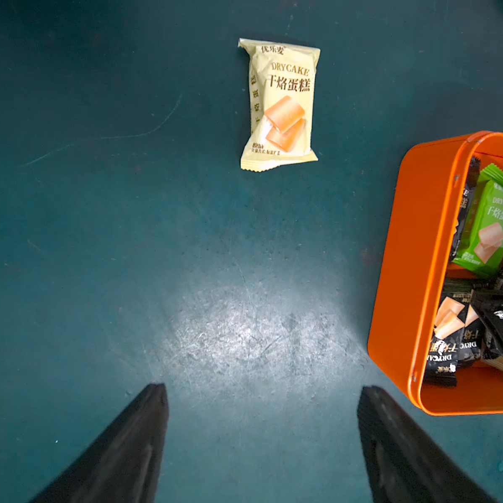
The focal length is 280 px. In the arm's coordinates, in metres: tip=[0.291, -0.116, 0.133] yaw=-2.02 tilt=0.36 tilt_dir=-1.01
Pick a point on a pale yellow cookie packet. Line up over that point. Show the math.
Pale yellow cookie packet: at (281, 63)
Spot straight below the gripper: (233, 289)
Gap right in the picture: about 0.032 m
Gap up in the picture: about 0.142 m
Picture right, in the arm's axes = (cos(yaw), sin(yaw)) = (cos(-2.02), sin(-2.02)) = (-0.434, -0.901)
Picture up, in the arm's axes = (-sin(yaw), cos(yaw)) = (0.901, -0.434)
Move = gap right * picture right + gap up * picture up = 0.032 * (-0.434, -0.901) + 0.142 * (0.901, -0.434) = (0.114, -0.090) m
Target = tip + move = (0.291, -0.116) + (0.114, -0.090) = (0.405, -0.206) m
Distance to move = sqrt(0.114^2 + (-0.090)^2) = 0.145 m
Lined up already (within 0.02 m)? 0.145 >= 0.02, so no
